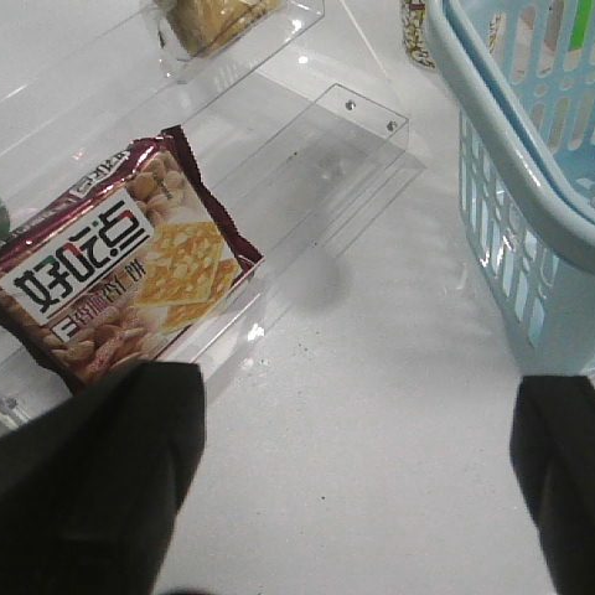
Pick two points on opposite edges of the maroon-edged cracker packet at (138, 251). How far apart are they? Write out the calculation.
Physical size ≈ 13.5 cm
Edge pixels: (21, 341), (211, 196)
Size in the image = √((211 − 21)² + (341 − 196)²) = 239 px
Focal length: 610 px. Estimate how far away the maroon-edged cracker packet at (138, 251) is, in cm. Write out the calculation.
Distance = focal length × physical size ÷ size in the image = 610 × 13.5 ÷ 239 = 34.5 cm
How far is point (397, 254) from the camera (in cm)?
45.7
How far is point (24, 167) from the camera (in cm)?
51.1
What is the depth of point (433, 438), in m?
0.38
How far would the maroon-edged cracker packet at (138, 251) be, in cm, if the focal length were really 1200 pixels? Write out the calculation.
Distance = focal length × physical size ÷ size in the image = 1200 × 13.5 ÷ 239 = 67.8 cm
